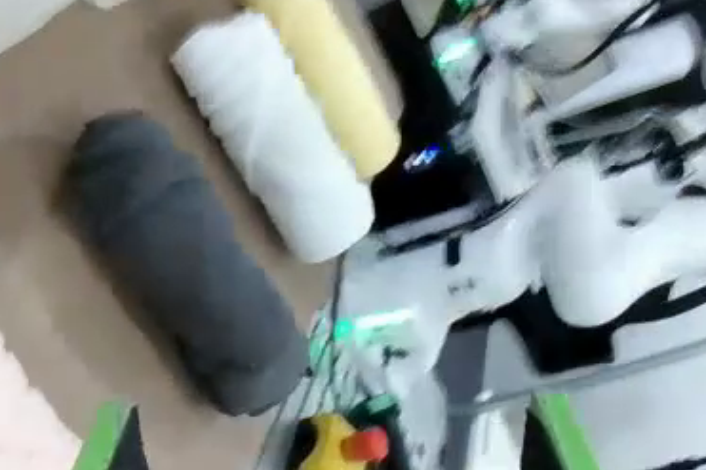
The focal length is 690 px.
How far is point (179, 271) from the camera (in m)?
0.383
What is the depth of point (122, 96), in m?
0.461
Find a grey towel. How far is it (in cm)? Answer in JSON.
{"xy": [149, 212], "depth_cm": 36.6}
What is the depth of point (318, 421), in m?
0.774
